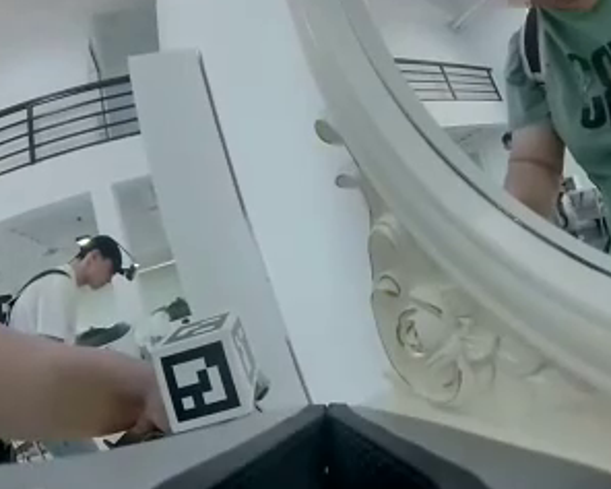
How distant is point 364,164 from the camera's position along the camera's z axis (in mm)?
259

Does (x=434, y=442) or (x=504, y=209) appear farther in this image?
(x=504, y=209)

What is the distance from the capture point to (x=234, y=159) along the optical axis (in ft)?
2.96

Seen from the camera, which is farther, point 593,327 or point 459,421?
point 459,421

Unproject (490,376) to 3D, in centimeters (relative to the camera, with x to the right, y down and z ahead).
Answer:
(13.8, 10.0, 20.1)

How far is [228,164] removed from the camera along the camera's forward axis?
955 millimetres

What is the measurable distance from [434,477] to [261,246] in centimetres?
86.6

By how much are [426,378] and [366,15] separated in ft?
1.17

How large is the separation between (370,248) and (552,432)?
0.22m

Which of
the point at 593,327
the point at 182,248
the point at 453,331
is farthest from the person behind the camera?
the point at 182,248

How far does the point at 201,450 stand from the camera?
0.07m

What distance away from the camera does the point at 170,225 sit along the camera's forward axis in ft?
2.88

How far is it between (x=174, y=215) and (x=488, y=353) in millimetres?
874

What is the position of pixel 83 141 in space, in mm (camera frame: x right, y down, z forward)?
(-2428, -1123, 2967)

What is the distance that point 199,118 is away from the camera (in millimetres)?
955

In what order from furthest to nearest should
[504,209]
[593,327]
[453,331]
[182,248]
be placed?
[182,248] > [453,331] > [504,209] > [593,327]

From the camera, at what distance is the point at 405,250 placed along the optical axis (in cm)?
25.5

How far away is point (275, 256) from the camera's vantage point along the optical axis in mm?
781

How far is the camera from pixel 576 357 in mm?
127

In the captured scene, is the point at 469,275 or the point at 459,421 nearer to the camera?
the point at 469,275

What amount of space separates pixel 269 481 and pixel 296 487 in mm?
18

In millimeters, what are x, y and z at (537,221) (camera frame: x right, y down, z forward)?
(151, -16, 173)

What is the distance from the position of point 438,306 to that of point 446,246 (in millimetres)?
58
